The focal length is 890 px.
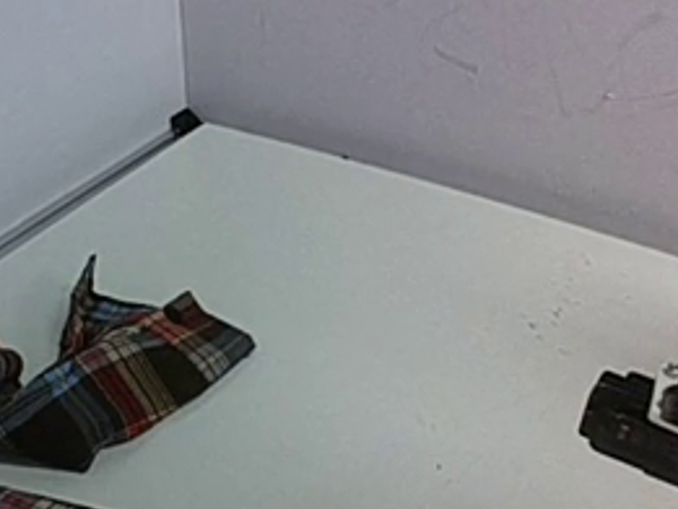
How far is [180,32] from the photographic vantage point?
0.912 metres

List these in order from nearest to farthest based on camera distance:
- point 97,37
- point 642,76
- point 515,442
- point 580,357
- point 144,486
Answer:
1. point 144,486
2. point 515,442
3. point 580,357
4. point 642,76
5. point 97,37

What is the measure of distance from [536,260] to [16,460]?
432mm

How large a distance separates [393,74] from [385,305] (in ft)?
0.858

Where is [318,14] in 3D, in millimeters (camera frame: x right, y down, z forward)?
(-15, -229, 828)

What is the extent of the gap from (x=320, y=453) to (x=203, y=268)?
0.218 m

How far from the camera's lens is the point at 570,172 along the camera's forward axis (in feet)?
2.559

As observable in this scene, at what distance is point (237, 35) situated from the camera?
0.885 metres

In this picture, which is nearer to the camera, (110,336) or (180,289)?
(110,336)

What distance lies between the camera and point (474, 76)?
78.3 centimetres

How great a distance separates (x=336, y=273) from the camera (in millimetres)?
690

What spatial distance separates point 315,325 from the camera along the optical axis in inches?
24.99

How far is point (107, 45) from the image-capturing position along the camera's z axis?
808mm

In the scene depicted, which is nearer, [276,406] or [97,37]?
[276,406]

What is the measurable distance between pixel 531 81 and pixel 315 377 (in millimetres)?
343

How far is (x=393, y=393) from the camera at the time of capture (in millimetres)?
578

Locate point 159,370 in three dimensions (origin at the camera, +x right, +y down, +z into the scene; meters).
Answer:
(-0.114, 0.074, 0.555)

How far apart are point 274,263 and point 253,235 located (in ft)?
0.155

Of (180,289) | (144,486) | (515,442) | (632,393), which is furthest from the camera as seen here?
(180,289)

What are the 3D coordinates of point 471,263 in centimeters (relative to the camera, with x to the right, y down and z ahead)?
(10.7, 0.7, 70.9)

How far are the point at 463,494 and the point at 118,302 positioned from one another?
0.972 feet

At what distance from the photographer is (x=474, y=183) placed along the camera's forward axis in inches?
32.70
